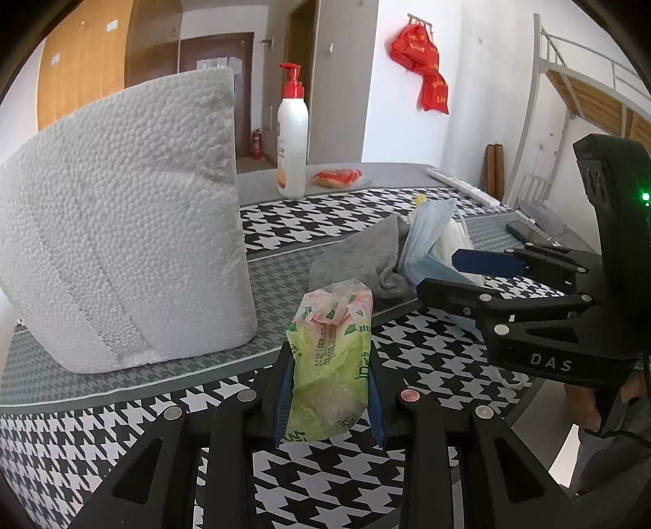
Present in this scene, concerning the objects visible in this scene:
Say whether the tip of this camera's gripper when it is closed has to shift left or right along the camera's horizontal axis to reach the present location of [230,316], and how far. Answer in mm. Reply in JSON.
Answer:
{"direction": "left", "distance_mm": 56}

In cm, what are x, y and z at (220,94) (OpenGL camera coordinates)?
(-3.9, 6.9, -6.6)

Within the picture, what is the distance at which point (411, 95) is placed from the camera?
113.8 cm

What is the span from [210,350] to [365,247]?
0.447ft

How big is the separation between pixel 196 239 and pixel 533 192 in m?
1.998

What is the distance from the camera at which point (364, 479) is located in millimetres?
103

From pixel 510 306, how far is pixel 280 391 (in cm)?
11.0

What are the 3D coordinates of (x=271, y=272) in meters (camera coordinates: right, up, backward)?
(-0.051, 0.010, -0.224)

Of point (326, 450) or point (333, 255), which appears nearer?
point (326, 450)

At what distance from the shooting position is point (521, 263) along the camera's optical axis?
5.41 inches

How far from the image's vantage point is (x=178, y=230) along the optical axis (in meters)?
0.093

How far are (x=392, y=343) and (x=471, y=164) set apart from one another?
2.225m

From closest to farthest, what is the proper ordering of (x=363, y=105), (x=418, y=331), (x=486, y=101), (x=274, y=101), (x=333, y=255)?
(x=418, y=331) < (x=333, y=255) < (x=363, y=105) < (x=486, y=101) < (x=274, y=101)

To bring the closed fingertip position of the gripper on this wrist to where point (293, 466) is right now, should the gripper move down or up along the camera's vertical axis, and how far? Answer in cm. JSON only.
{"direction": "down", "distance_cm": 6.3}

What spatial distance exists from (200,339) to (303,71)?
2716 millimetres

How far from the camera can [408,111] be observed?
3.966 ft

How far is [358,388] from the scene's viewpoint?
9.5 cm

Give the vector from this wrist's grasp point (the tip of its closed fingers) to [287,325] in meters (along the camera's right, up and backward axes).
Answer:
(-0.029, 0.004, -0.050)

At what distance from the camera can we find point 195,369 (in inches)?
5.68

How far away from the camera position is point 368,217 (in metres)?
0.319

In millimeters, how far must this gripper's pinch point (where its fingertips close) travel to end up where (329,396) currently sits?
38

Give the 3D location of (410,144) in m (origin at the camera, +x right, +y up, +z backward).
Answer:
(0.539, 0.898, -1.381)

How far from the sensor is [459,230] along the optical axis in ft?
0.783

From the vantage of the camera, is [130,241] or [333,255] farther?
[333,255]

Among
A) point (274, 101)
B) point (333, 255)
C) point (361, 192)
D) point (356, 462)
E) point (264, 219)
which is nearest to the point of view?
point (356, 462)

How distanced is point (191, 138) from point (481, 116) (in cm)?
228.2

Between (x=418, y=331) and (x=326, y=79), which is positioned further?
(x=326, y=79)
